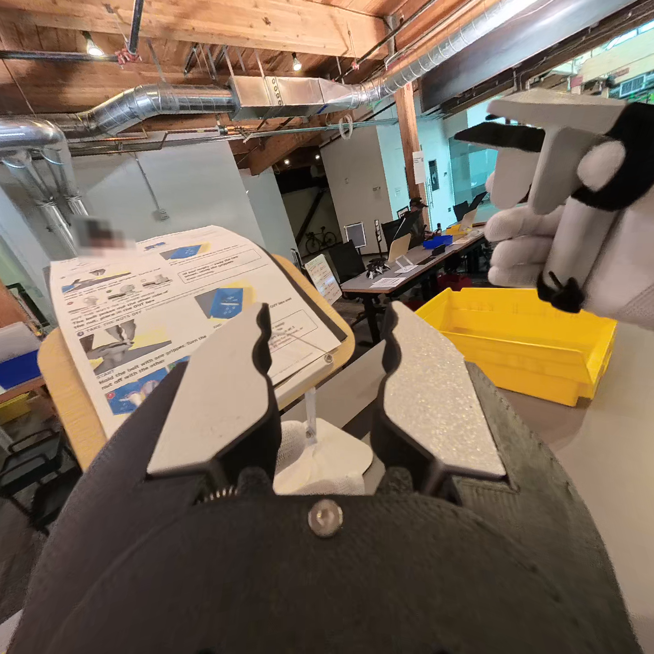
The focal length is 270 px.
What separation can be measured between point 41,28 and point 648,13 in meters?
7.609

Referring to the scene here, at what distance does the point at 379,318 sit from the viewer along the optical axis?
3648 mm

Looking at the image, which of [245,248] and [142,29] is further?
[142,29]

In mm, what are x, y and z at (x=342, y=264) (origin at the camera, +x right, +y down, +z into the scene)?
(195, -774, 3378)

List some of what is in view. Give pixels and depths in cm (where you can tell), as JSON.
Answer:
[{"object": "grey table", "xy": [584, 460], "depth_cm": 32.9}, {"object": "yellow bin", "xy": [513, 339]}, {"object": "printed instruction sheet", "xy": [170, 300], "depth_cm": 37.2}, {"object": "pale wooden stand", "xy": [71, 396], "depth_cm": 28.6}]

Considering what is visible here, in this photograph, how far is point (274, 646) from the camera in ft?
0.120

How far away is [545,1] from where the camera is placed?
2.633m

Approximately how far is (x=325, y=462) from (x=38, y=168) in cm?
364.8

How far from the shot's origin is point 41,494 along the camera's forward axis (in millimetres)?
1652

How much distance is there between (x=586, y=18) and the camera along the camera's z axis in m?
2.580

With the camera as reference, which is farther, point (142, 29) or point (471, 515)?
point (142, 29)

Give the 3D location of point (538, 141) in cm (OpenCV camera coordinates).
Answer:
(16.7, -14.7, 21.8)

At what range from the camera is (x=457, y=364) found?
0.089m

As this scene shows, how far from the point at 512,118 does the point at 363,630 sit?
0.224m

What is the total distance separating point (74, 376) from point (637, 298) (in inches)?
19.94

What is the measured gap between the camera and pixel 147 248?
0.480 meters

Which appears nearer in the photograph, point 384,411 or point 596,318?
point 384,411

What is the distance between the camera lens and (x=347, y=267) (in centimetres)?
340.2
